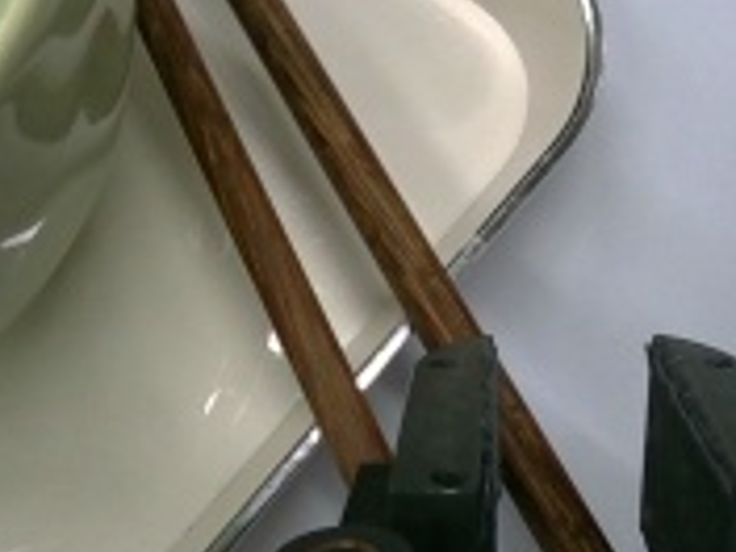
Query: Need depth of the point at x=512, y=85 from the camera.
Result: approx. 15 centimetres
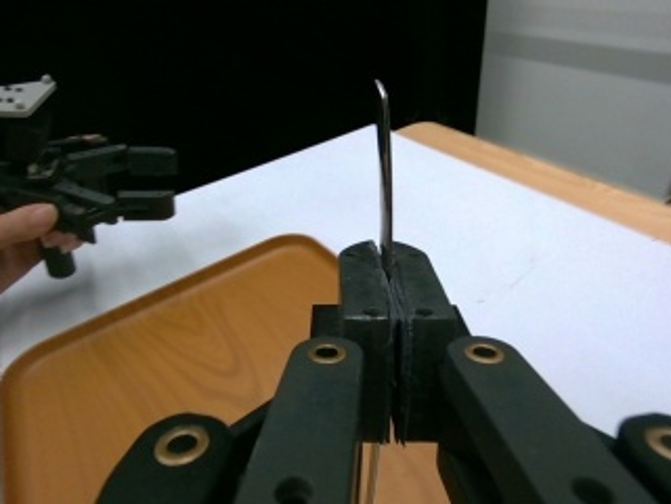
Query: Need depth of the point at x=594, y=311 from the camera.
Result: approx. 32 centimetres
